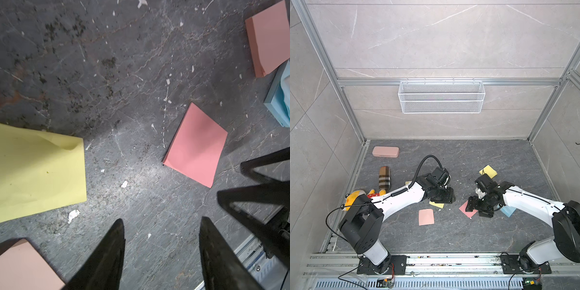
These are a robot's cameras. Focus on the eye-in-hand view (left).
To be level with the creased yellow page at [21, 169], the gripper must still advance 0.039 m.
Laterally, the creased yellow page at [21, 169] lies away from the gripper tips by 0.107 m left.
